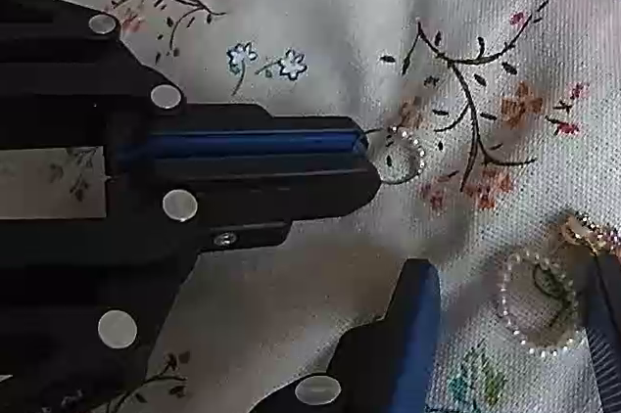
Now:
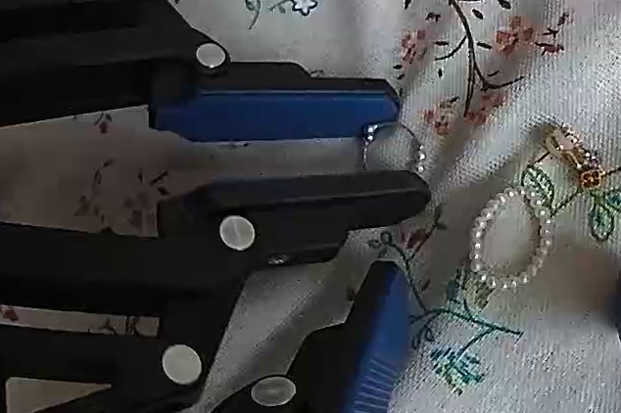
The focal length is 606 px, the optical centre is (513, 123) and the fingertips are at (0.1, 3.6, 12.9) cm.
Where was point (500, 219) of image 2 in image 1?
[509, 314]
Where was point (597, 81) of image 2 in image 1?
[612, 167]
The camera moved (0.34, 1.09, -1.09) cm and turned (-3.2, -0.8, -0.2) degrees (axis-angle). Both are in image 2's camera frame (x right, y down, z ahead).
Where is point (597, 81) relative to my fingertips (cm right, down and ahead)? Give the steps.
Match in image 1: (612, 167)
Lens distortion: small
With the camera's turn undone = (612, 167) rotated by (3.2, 0.8, 0.2) degrees = (620, 134)
Disparity in y = 134 - 81 = 53 px
Pixels from centre = 134 - 123 = 11 px
Depth = (focal length * move down - pixels from centre * move ahead) / disparity = (606 * 1.09 - 11 * (-1.09)) / 53 = (660.54 - (-11.99)) / 53 = 672.53 / 53 = 12.7 cm
Right of the camera = (x - centre x) * depth / focal length = (597 - 513) * 12.7 / 606 = 1.8 cm
Down from the camera = (y - centre y) * depth / focal length = (81 - 123) * 12.7 / 606 = -0.9 cm
Offset = (right, down, depth) - fingertips = (1.8, -0.9, 12.7) - (0.1, 3.6, 12.9) = (1.7, -4.5, -0.2) cm
If I closed now, would that point be between the fingertips? no
